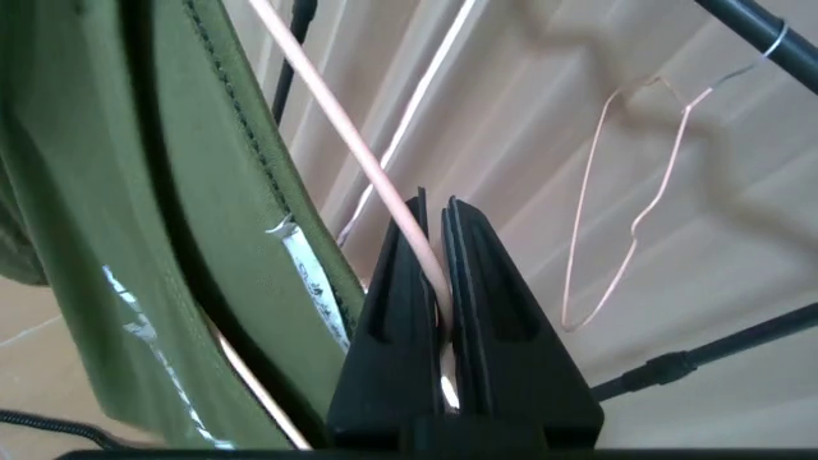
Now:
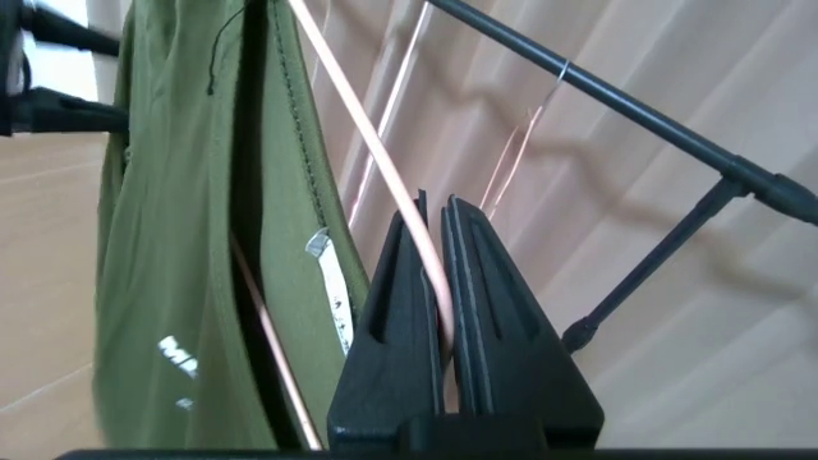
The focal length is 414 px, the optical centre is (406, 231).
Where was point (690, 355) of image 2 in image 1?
[764, 373]
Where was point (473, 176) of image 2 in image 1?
[545, 143]
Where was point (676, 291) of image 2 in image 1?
[774, 309]
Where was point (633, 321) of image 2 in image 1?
[706, 329]
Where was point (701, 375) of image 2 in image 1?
[769, 393]
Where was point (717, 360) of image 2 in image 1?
[796, 383]
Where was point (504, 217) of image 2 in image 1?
[573, 195]
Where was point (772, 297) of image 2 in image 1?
out of view
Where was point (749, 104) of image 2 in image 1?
out of view
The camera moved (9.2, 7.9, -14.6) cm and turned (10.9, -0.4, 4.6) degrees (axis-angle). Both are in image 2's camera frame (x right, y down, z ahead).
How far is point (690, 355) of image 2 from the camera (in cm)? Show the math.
Match in image 1: (764, 373)
Lens distortion: small
With the camera's turn undone = (764, 373) rotated by (-10.9, 0.4, -4.6) degrees = (814, 436)
Parallax in x = 814 - 690 = 124 px
Pixels from centre = 814 - 406 = 408 px
Depth = (focal length × move right - pixels from centre × move ahead) / parallax = (414 × 9.2 - 408 × (-14.6)) / 124 = (3808.8 - (-5956.8)) / 124 = 9765.6 / 124 = 78.8 cm
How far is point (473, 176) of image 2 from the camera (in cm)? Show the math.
Match in image 1: (545, 143)
Lens distortion: small
With the camera's turn undone = (545, 143) rotated by (-10.9, 0.4, -4.6) degrees = (541, 212)
Parallax in x = 541 - 473 = 68 px
Pixels from centre = 541 - 406 = 135 px
Depth = (focal length × move right - pixels from centre × move ahead) / parallax = (414 × 9.2 - 135 × (-14.6)) / 68 = (3808.8 - (-1971)) / 68 = 5779.8 / 68 = 85.0 cm
